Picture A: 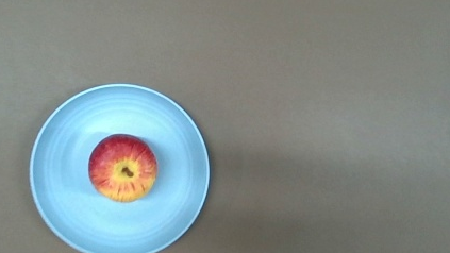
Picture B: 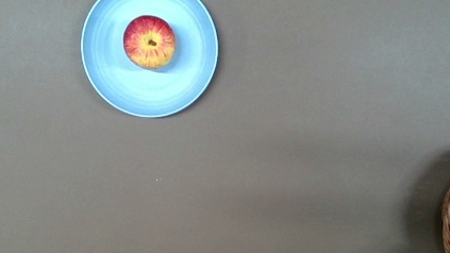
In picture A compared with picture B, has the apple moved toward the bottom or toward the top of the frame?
toward the bottom
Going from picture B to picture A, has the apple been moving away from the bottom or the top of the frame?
the top
